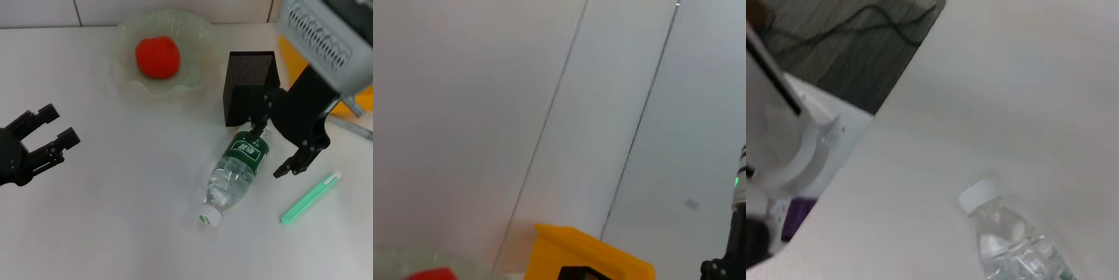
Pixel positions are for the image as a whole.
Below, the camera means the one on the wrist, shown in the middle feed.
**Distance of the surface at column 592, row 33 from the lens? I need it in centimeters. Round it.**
~82 cm

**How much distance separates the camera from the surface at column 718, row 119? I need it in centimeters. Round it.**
~88 cm

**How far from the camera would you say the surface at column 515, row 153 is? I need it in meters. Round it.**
~0.72 m

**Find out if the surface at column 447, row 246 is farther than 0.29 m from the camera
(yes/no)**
Yes

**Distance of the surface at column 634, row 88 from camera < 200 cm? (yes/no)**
Yes

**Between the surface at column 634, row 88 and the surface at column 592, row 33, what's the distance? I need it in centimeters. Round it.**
~25 cm

